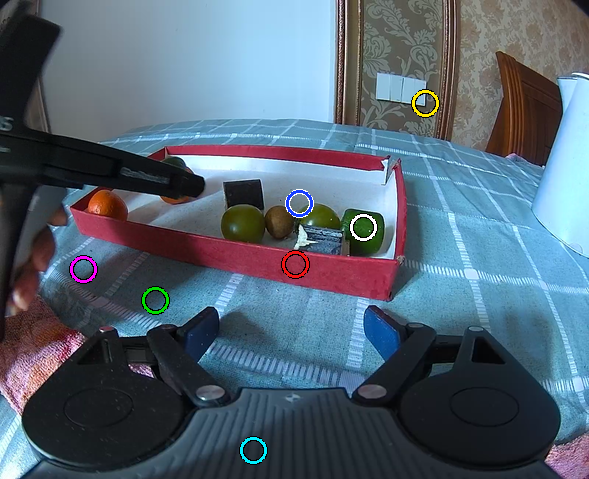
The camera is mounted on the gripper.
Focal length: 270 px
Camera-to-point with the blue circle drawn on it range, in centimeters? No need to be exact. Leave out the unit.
28
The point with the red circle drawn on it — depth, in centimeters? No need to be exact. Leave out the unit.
17
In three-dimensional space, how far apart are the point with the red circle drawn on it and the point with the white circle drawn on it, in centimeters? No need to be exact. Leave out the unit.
6
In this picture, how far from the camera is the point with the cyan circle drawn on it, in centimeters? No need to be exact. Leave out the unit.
4
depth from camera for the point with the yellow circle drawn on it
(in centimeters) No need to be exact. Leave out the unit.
75
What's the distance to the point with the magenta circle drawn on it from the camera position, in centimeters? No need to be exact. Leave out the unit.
20
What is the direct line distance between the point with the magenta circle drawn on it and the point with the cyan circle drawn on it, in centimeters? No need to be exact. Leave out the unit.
24
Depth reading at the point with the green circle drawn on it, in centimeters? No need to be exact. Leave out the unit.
17
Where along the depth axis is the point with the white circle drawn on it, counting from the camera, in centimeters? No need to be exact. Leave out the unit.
19
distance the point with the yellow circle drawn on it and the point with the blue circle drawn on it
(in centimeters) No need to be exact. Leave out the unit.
77
